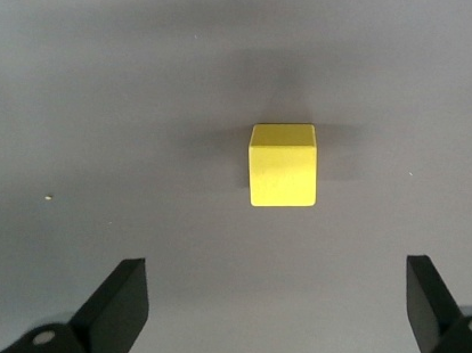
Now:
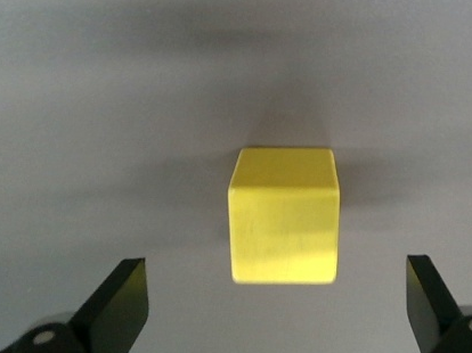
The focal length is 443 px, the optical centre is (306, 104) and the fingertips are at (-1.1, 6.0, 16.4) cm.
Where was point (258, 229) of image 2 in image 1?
[267, 172]
